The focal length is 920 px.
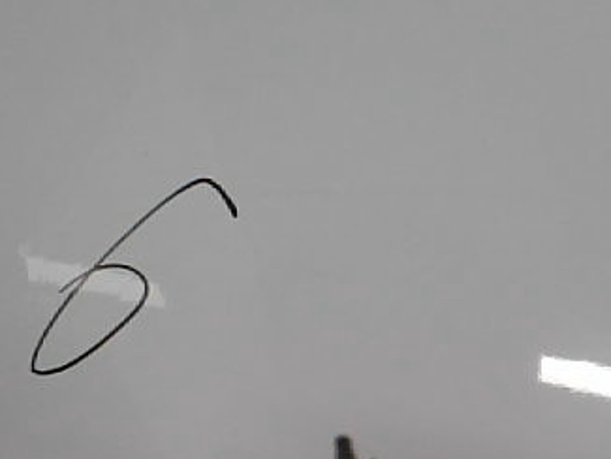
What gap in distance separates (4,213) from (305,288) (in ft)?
0.52

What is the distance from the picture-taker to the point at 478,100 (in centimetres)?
39.3

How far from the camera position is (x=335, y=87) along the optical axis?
0.41 metres

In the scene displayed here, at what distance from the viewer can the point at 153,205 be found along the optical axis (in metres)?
0.43

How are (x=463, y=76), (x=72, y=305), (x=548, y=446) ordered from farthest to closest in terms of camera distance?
(x=72, y=305) > (x=463, y=76) > (x=548, y=446)

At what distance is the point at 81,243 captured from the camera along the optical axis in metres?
0.44

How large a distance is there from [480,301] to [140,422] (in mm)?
161

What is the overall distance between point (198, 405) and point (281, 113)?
135mm

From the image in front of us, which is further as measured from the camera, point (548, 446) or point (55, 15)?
point (55, 15)

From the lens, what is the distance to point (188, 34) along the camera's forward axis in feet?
1.45

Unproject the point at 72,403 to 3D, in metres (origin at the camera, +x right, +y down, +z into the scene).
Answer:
(-0.107, 0.080, 0.425)

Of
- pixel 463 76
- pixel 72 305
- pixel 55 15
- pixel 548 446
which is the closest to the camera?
pixel 548 446

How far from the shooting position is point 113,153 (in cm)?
44.4

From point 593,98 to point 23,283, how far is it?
0.27m

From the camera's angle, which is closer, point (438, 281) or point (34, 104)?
point (438, 281)

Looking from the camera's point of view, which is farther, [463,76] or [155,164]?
[155,164]

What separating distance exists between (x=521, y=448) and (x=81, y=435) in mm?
197

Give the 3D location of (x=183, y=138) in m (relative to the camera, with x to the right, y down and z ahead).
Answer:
(-0.057, -0.042, 0.434)

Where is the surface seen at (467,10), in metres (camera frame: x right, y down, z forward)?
(0.069, -0.093, 0.402)

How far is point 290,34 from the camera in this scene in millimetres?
426

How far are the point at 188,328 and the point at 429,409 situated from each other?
115 mm

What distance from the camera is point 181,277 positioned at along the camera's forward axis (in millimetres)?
421

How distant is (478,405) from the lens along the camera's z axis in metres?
0.37
